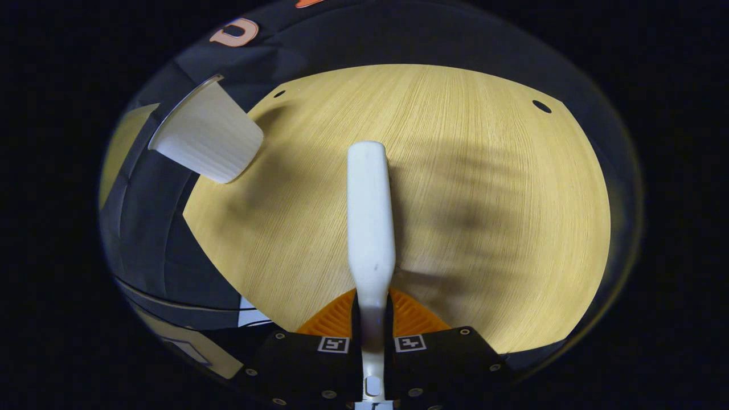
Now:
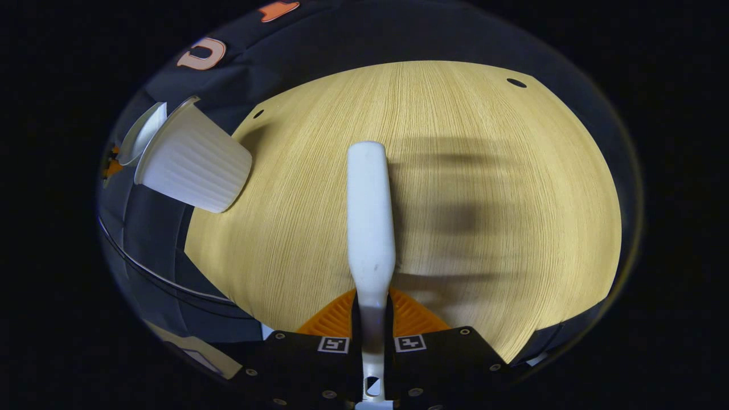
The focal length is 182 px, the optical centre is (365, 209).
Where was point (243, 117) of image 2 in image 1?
[264, 95]
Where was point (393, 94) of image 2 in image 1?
[410, 98]
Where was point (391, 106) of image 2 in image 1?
[404, 110]
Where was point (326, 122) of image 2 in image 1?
[339, 115]
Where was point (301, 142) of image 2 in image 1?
[312, 130]
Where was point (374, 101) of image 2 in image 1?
[389, 102]
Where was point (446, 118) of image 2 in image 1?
[454, 131]
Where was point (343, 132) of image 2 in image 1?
[352, 129]
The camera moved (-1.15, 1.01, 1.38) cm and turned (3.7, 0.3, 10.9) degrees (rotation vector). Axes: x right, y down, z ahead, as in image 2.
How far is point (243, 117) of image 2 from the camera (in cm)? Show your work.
Same point in image 1: (264, 95)
Lens distortion: too large to triangulate
Estimated depth ≈ 48.1 cm
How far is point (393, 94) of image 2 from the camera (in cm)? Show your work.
Same point in image 1: (410, 98)
Lens distortion: too large to triangulate
Estimated depth ≈ 21.8 cm
